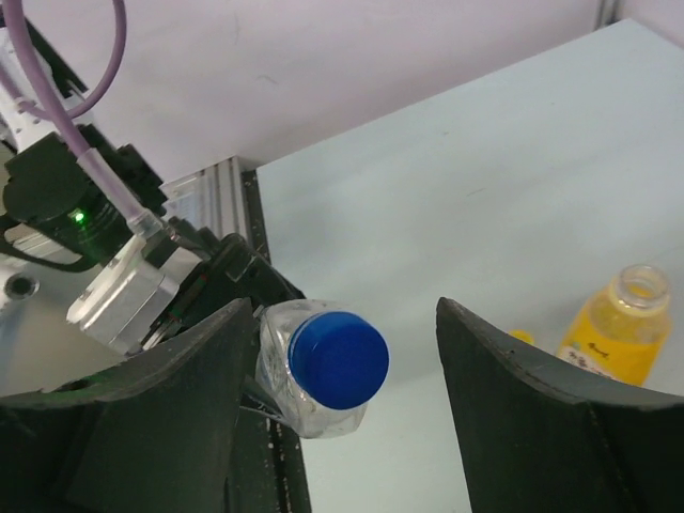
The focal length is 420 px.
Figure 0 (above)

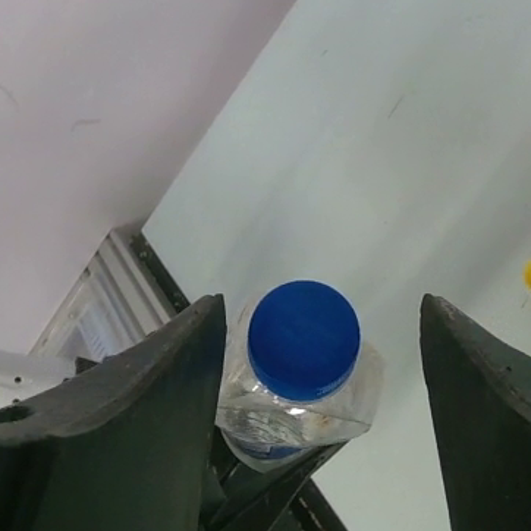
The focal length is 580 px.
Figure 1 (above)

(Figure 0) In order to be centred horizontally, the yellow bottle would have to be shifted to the left.
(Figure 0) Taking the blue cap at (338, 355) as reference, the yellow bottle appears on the right side in the photo.
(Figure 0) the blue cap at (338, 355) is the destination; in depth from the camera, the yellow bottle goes closer
